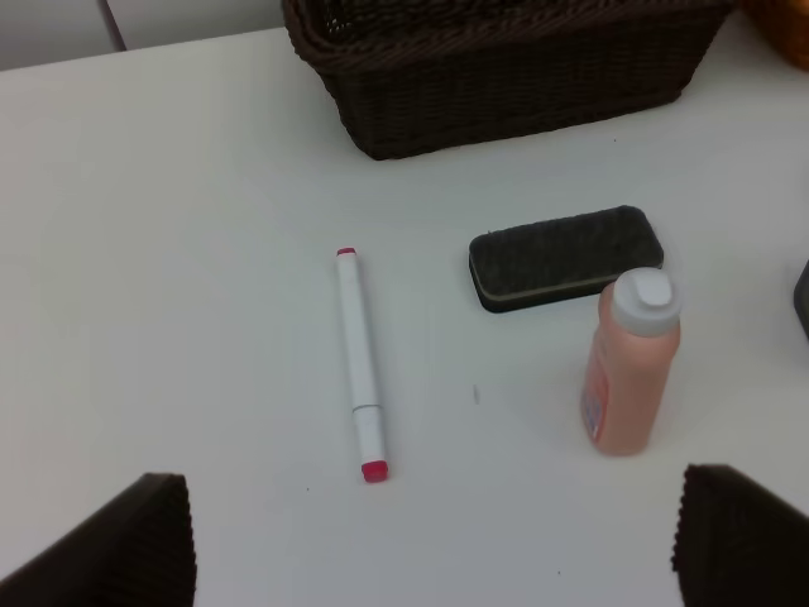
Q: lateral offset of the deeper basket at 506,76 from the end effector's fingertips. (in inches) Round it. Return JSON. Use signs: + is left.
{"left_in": -2}

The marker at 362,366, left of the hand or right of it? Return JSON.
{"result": "left"}

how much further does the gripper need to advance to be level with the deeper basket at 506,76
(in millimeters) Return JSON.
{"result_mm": 407}

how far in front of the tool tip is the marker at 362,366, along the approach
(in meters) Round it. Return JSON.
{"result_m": 0.27}

